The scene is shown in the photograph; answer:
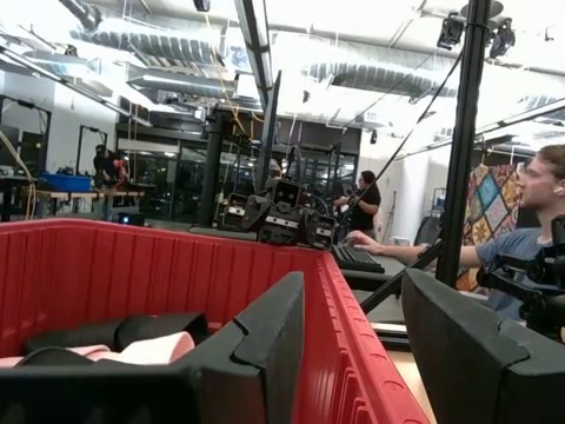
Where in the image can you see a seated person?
[505, 249]

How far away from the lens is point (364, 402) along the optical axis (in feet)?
0.638

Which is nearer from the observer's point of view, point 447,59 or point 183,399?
point 183,399

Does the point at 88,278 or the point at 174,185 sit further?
the point at 174,185

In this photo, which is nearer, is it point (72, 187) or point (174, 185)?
point (72, 187)

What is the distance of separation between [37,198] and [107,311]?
4.289m

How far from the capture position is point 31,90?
5.279 m

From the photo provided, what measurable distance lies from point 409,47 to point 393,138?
1.746m

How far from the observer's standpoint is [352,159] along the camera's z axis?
5723 millimetres

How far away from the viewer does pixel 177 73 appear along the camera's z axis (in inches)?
208.41

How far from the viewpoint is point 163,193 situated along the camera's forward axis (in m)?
6.085

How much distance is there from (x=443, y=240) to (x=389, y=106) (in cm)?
482.6

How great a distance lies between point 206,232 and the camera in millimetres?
1280

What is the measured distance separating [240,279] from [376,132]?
5.404 m

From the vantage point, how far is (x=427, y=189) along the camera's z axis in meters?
5.191

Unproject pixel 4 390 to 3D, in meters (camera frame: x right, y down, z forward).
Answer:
(-0.026, 0.017, 0.037)

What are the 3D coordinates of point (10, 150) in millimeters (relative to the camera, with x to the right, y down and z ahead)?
(-2659, -605, 3956)

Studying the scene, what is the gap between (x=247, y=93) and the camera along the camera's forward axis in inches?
201.53
